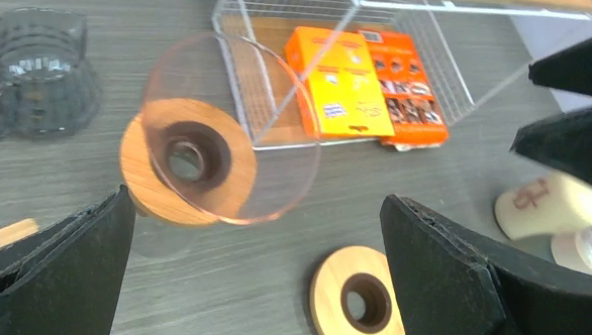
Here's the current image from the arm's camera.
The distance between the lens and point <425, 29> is 29.4 inches.
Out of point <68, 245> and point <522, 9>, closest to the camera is point <68, 245>.
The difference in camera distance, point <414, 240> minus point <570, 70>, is -6.0 inches.
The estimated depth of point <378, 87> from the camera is 21.9 inches.
